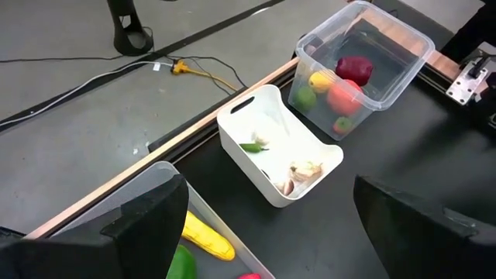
Operator: Is the green chili at (253, 146) at a distance of less than 51 centimeters from the tips of the gripper fingers? True or false?
Robot: True
